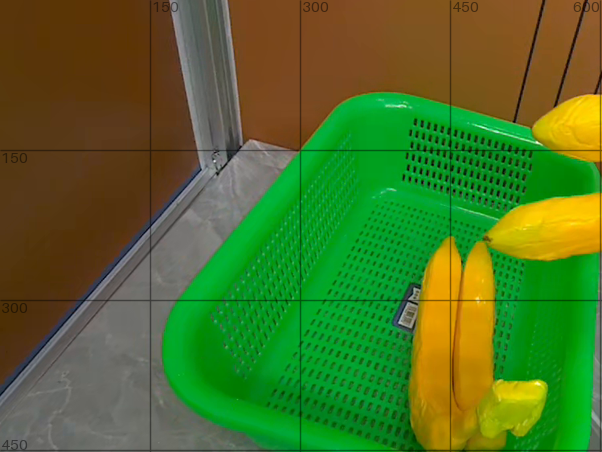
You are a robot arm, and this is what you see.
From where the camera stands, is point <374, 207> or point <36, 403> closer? Point <36, 403>
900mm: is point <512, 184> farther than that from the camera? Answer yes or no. No
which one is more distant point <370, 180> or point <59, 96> Point <370, 180>
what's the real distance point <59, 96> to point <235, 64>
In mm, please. Roughly 223mm
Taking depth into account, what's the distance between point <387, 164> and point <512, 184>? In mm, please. Roughly 136mm
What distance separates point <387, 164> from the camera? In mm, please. Roughly 582mm
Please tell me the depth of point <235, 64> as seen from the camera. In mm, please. Roughly 663mm
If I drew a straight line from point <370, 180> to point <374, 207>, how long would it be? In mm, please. Roughly 27mm
